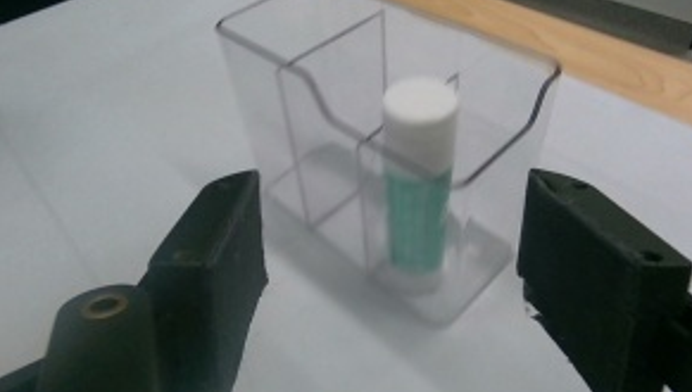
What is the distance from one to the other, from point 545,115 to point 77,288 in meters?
0.225

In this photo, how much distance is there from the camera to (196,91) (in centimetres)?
35.9

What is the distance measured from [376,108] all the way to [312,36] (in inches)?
1.87

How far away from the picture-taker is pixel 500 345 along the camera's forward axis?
0.695 feet

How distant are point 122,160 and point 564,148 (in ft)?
0.855

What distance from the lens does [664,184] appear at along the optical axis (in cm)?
26.5

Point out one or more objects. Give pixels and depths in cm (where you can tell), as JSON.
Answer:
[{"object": "clear plastic compartment holder", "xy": [510, 103]}, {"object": "white cap", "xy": [422, 117], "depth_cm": 19.7}]

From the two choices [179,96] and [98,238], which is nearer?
[98,238]

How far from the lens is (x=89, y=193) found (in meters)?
0.297

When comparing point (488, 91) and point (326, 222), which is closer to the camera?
point (488, 91)

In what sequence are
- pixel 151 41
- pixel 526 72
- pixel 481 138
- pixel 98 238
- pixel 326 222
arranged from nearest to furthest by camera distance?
pixel 526 72
pixel 481 138
pixel 326 222
pixel 98 238
pixel 151 41

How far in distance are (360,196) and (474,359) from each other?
80 mm

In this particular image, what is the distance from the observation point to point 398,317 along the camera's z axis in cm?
22.5

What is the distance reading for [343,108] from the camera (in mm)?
254

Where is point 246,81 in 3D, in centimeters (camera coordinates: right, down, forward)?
(-4.3, -4.9, 22.1)

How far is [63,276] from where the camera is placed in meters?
0.257

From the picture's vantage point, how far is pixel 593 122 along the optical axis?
302mm

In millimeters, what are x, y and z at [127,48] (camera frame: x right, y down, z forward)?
(-175, -118, 408)
